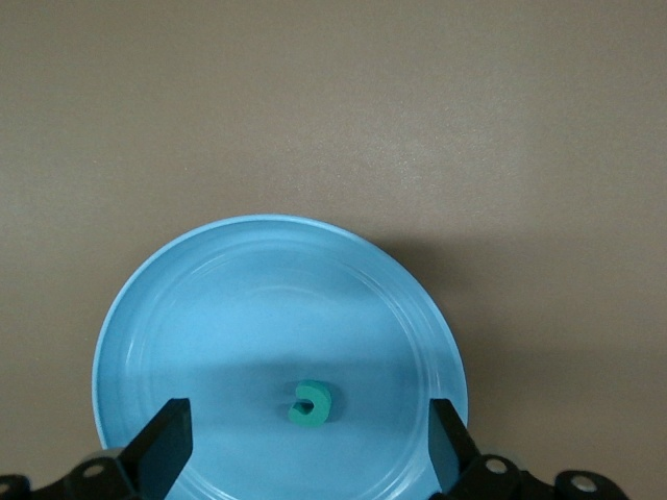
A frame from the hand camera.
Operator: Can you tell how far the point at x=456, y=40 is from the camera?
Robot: I'd say 20.7 centimetres.
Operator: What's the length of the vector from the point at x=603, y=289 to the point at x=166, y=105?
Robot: That's roughly 25.8 centimetres.
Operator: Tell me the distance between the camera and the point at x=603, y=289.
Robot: I'd estimate 21.1 centimetres.
